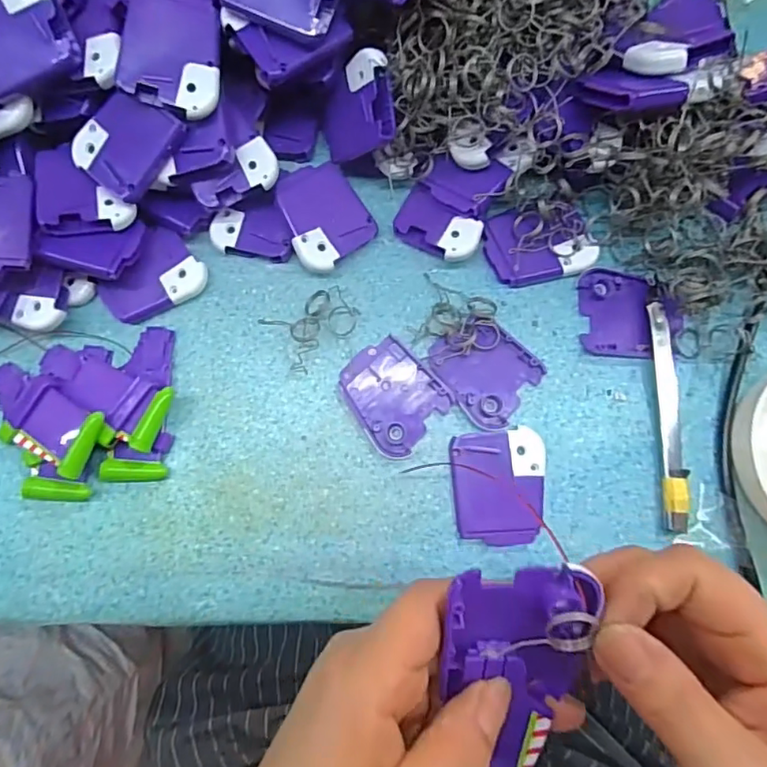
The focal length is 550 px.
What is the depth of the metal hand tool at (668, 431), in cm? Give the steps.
Opposite edges: (660, 302), (678, 534)
True size parallel to the image plane ~ 13.2 cm
Apparent size = sqrt((678 - 660)**2 + (534 - 302)**2) = 233 px
Distance = focal length * true size / apparent size = 550 * 13.2 / 233 = 31.2 cm
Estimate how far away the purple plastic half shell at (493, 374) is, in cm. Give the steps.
Opposite edges: (438, 339), (517, 407)
True size parallel to the image plane ~ 6.2 cm
Apparent size = sqrt((517 - 438)**2 + (407 - 339)**2) = 104 px
Distance = focal length * true size / apparent size = 550 * 6.2 / 104 = 32.8 cm
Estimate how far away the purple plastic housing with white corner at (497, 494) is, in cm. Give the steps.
Opposite edges: (498, 431), (498, 547)
True size parallel to the image plane ~ 6.5 cm
Apparent size = 547 - 431 = 116 px
Distance = focal length * true size / apparent size = 550 * 6.5 / 116 = 30.8 cm
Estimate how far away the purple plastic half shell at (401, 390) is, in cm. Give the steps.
Opposite edges: (350, 361), (424, 435)
True size parallel to the image plane ~ 6.2 cm
Apparent size = sqrt((424 - 350)**2 + (435 - 361)**2) = 105 px
Distance = focal length * true size / apparent size = 550 * 6.2 / 105 = 32.5 cm
